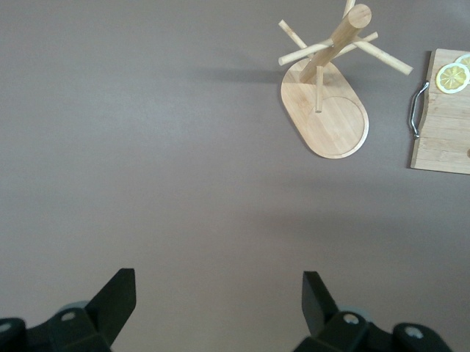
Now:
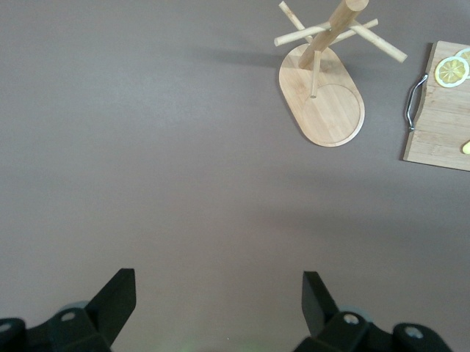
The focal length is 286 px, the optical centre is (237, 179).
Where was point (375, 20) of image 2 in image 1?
[375, 34]
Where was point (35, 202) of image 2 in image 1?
[42, 229]
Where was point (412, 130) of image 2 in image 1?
[417, 137]
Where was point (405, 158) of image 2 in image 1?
[413, 166]
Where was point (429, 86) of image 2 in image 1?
[431, 93]
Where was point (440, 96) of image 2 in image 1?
[443, 102]
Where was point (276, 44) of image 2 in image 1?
[280, 63]
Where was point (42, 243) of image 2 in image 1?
[50, 271]
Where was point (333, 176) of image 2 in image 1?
[340, 187]
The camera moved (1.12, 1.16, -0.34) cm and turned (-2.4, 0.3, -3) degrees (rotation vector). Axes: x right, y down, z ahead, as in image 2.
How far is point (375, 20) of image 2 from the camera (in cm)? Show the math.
Match in image 1: (375, 34)
Lens distortion: small
Corrected for the turn = (375, 34) rotated by (2.4, -0.3, 3) degrees = (384, 27)
Shift in x = 384 - 375 = 9 px, too small to triangulate
Depth by eye ≈ 42.4 cm
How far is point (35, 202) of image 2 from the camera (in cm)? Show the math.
Match in image 1: (42, 229)
Lens distortion: small
Corrected for the turn = (42, 229) rotated by (2.4, -0.3, 3) degrees = (39, 207)
Shift in y = 207 - 202 = 5 px, too small to triangulate
Depth by eye ≈ 64.7 cm
